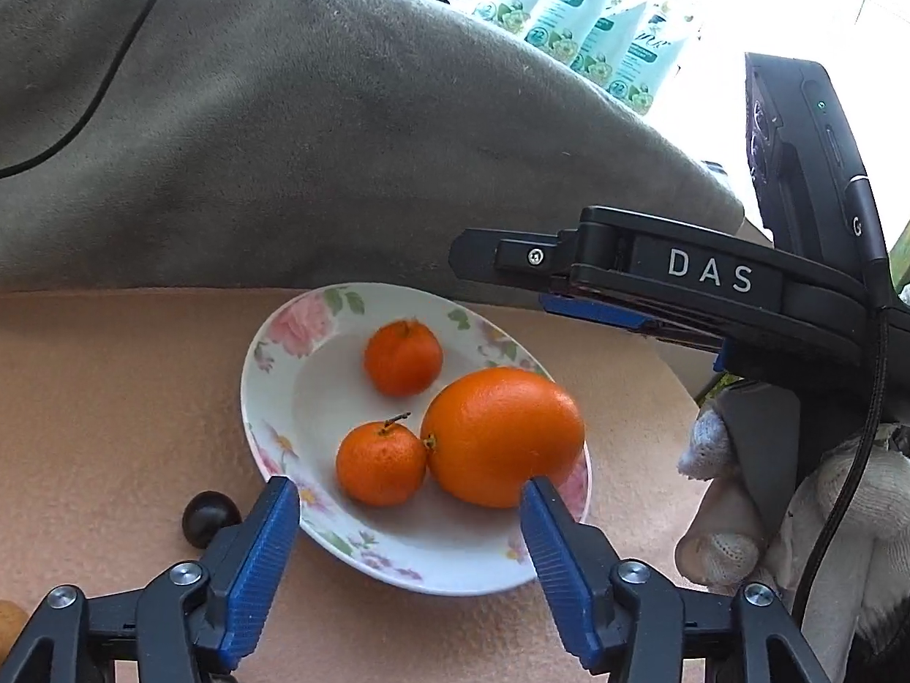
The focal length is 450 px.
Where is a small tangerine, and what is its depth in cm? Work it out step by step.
Position in the image: (381, 464)
Edge pixels: (335, 464), (426, 464)
Apparent span = 426 - 335 = 91 px
Actual span ~ 3.7 cm
Distance = focal length * actual span / apparent span = 450 * 3.7 / 91 = 18.3 cm
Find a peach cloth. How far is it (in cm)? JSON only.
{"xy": [52, 409], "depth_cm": 15.4}
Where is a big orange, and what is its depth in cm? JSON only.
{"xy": [503, 436], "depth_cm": 17.7}
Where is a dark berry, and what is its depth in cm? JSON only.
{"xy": [209, 517], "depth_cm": 14.5}
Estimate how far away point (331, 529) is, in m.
0.151
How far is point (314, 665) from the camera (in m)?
0.135
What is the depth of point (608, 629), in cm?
6.4
